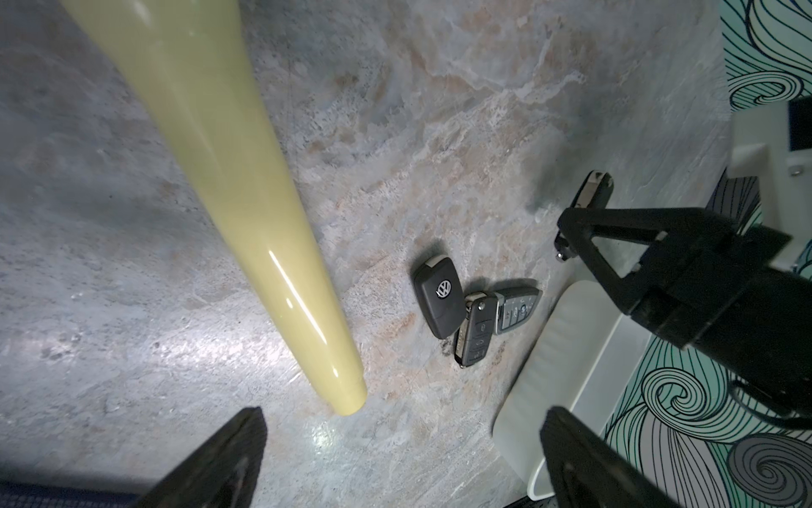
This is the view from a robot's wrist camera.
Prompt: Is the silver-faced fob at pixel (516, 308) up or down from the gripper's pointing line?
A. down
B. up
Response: A. down

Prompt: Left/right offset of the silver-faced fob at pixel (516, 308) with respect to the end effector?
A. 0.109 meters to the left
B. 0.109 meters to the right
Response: B. 0.109 meters to the right

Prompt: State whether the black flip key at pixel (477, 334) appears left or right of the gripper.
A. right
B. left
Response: A. right

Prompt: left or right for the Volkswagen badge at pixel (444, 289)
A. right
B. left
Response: A. right

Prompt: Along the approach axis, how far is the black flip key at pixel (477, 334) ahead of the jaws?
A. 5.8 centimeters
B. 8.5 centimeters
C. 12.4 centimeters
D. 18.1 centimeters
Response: C. 12.4 centimeters

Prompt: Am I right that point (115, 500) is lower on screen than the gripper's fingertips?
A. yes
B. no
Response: A. yes

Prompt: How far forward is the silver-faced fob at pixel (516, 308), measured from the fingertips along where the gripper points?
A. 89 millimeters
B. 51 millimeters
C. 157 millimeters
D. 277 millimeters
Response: C. 157 millimeters

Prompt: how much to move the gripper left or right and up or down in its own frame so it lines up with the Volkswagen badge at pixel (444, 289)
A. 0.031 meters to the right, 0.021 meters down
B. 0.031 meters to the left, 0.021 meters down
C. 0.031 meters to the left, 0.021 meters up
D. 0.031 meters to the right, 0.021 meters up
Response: A. 0.031 meters to the right, 0.021 meters down

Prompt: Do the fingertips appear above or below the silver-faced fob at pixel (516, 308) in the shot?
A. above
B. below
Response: B. below

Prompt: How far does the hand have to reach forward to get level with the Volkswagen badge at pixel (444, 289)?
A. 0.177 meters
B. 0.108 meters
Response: B. 0.108 meters

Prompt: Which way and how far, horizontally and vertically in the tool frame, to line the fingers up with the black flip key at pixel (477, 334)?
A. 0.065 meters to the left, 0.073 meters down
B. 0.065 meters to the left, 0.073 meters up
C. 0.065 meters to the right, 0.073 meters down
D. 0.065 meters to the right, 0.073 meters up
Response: C. 0.065 meters to the right, 0.073 meters down

